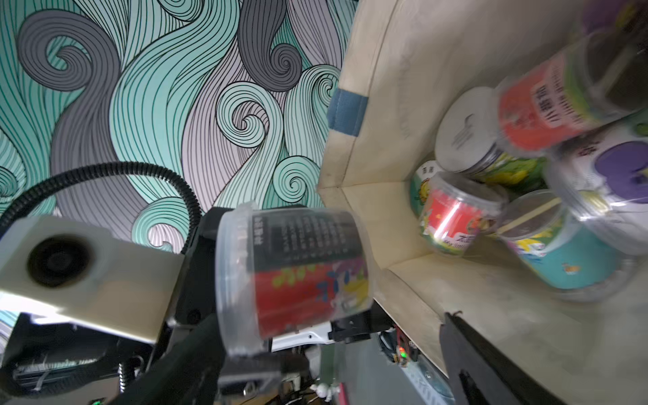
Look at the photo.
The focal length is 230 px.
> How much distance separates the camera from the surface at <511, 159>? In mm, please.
The depth is 218 mm.
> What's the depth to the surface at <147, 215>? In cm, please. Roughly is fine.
Somewhere near 60 cm.
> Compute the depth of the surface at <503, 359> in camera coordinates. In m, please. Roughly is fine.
Around 0.07 m.
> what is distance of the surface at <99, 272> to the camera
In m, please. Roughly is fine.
The surface at <99, 272> sits about 0.12 m away.
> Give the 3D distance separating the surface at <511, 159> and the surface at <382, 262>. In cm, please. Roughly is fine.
Somewhere around 15 cm.
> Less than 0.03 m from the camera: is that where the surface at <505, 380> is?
Nope
